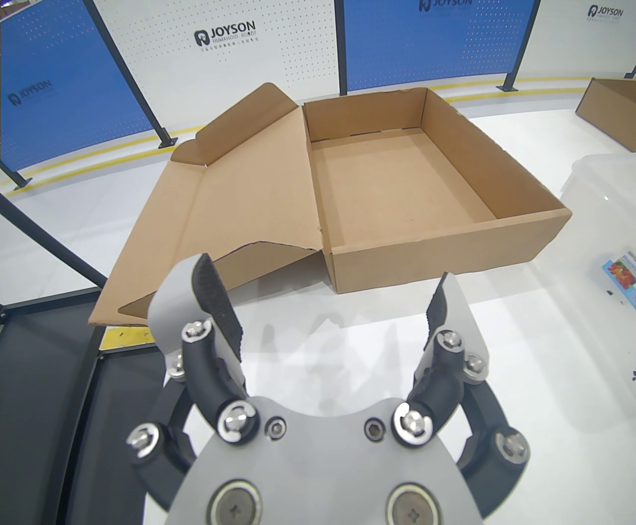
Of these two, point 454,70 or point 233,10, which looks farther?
point 454,70

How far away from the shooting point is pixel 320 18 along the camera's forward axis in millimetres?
1383

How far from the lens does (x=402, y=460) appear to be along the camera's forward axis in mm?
55

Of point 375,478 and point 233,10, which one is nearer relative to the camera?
point 375,478

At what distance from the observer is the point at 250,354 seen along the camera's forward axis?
0.715 ft

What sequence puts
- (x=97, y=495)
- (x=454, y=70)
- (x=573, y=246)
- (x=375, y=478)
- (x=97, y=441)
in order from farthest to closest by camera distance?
(x=454, y=70) → (x=97, y=441) → (x=97, y=495) → (x=573, y=246) → (x=375, y=478)

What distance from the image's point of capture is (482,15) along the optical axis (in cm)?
141.8

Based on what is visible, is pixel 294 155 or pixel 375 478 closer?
pixel 375 478

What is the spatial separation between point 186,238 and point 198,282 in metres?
0.266

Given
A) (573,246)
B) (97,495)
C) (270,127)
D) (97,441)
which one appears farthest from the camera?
(97,441)

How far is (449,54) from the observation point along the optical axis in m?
1.618

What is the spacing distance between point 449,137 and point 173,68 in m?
1.846

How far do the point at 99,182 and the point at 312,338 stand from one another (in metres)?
2.130

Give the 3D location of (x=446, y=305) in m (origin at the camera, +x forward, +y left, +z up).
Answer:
(0.097, -0.054, -0.017)

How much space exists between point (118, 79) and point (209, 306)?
2037 millimetres

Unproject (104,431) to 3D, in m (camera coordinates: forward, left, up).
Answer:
(0.555, 0.536, -0.427)

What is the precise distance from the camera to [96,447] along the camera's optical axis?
0.531 m

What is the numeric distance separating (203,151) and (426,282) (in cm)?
41.5

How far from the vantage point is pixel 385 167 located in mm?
367

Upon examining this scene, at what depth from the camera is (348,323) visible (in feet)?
0.738

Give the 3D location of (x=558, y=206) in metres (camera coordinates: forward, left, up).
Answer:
(0.198, -0.218, 0.051)

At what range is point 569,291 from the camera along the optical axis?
0.698 ft

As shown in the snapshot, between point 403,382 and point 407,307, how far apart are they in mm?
68
